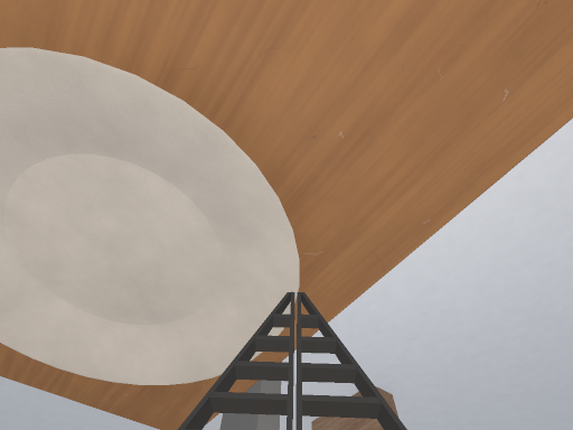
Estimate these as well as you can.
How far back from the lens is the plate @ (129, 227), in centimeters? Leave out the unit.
19.4
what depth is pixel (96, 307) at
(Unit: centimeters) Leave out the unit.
23.3
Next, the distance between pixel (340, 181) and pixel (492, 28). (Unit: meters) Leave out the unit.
0.100
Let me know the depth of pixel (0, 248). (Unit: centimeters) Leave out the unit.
20.2
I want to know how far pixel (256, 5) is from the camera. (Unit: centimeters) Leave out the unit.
13.5
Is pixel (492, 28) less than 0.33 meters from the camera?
yes
